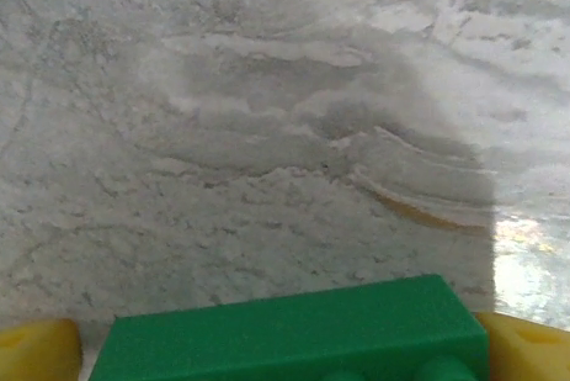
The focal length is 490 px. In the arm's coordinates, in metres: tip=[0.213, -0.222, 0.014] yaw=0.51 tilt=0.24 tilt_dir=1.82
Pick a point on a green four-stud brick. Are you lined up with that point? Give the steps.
Green four-stud brick: pixel (291, 374)
Going straight down, the gripper lands at: (266, 341)
Gap right in the image ≈ 0.003 m
Gap up in the image ≈ 0.005 m (measured parallel to the ground, though from here the point appears below the landing spot)
Image right, in the arm's axes = (cos(yaw), sin(yaw)) = (cos(0.51), sin(0.51)) = (0.873, 0.488)
Image up, in the arm's axes = (-sin(yaw), cos(yaw)) = (-0.488, 0.873)
Move = gap right × image right + gap up × image up = 0.003 × (0.873, 0.488) + 0.005 × (-0.488, 0.873) = (0.000, 0.006) m
New position = tip + move = (0.213, -0.222) + (0.000, 0.006) = (0.213, -0.216) m
Length of the move = √(0.000² + 0.006²) = 0.006 m
Lined up (within 0.02 m)? 0.006 < 0.02, so yes
